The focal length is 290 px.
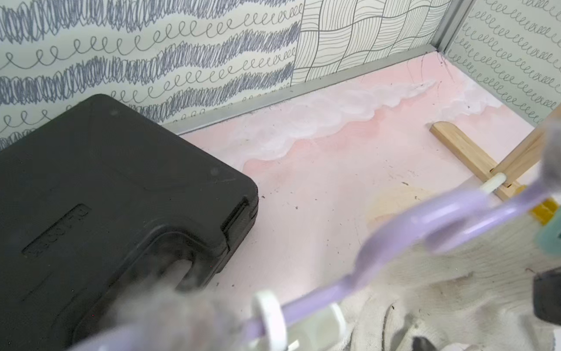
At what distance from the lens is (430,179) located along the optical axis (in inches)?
14.63

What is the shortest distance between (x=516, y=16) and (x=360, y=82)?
0.326 metres

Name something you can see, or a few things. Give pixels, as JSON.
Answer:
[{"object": "pale clip", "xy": [299, 339]}]

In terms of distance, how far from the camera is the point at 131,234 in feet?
0.714

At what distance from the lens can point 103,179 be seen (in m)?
0.241

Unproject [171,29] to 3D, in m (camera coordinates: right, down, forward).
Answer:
(-0.110, -0.139, 0.317)

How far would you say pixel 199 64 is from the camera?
361 mm

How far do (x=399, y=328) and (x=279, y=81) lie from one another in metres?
0.351

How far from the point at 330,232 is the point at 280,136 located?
14.0 cm

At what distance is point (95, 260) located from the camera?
0.669 ft

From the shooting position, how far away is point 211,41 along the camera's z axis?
350mm

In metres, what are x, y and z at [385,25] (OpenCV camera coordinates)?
(0.184, -0.242, 0.505)

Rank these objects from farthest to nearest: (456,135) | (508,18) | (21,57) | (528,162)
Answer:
(508,18)
(456,135)
(528,162)
(21,57)

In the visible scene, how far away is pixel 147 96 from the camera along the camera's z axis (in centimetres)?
35.4

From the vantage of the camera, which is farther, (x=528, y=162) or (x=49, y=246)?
(x=528, y=162)

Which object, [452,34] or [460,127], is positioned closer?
[460,127]

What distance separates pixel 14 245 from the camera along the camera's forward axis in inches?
8.03

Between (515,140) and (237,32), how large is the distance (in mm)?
448
